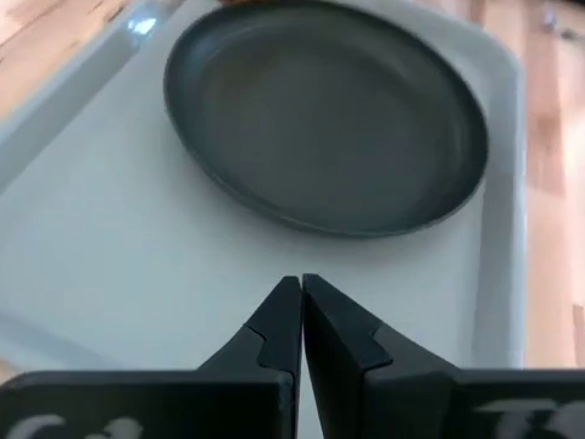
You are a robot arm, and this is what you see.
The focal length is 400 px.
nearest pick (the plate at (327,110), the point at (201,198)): point at (201,198)
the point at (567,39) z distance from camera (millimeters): 516
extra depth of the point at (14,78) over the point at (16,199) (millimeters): 54
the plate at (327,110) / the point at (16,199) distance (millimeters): 243
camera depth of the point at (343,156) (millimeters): 316
